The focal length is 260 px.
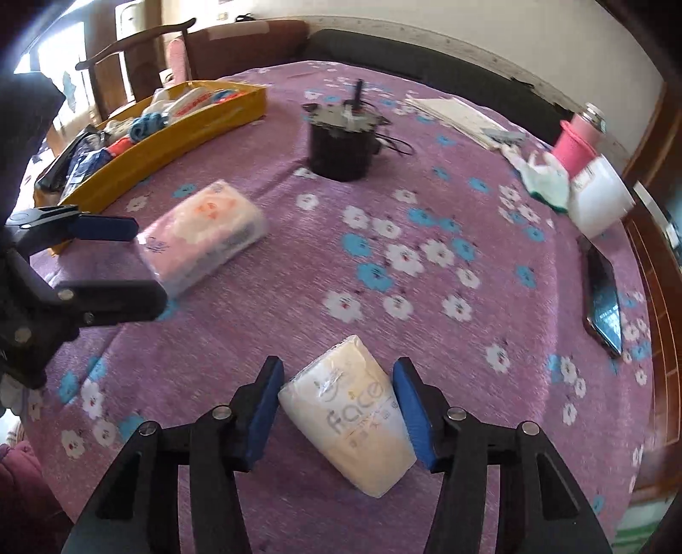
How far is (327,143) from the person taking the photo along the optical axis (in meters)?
0.183

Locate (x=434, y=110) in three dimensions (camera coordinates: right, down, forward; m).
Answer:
(0.172, -0.325, 0.356)

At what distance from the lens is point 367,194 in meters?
0.204

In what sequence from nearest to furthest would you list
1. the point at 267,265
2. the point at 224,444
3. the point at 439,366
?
1. the point at 224,444
2. the point at 439,366
3. the point at 267,265

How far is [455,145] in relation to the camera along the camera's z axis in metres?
0.289

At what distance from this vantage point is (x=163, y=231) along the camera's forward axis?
0.440ft

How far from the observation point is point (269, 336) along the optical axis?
0.443 ft

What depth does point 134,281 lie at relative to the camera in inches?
3.37

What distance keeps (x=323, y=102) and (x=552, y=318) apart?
0.388m

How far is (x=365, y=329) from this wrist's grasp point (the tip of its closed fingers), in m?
0.026

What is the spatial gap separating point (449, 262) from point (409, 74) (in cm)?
147.7

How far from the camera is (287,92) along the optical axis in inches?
13.27

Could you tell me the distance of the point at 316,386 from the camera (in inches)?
3.86

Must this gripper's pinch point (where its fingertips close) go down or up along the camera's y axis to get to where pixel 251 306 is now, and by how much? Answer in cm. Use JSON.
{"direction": "up", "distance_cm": 3.0}

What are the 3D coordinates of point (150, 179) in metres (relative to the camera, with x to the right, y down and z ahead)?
(-0.191, -0.118, 0.198)

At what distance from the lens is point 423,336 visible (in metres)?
0.145

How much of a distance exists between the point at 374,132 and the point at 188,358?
0.207 m

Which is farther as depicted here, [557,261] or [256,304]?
[557,261]

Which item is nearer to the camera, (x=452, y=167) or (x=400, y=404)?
(x=400, y=404)

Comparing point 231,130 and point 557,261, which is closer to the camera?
point 557,261

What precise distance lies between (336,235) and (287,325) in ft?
0.241

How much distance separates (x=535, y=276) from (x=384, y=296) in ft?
0.489

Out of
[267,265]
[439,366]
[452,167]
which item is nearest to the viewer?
[439,366]

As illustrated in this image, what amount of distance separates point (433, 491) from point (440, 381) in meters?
0.062

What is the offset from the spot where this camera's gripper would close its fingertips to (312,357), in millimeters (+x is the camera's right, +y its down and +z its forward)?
(-14, -4, 3)

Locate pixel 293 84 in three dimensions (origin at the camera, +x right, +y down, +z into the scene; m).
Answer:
(-0.084, -0.404, 0.380)

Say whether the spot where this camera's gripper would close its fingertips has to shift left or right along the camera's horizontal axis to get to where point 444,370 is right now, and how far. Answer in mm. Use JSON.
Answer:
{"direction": "right", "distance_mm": 60}
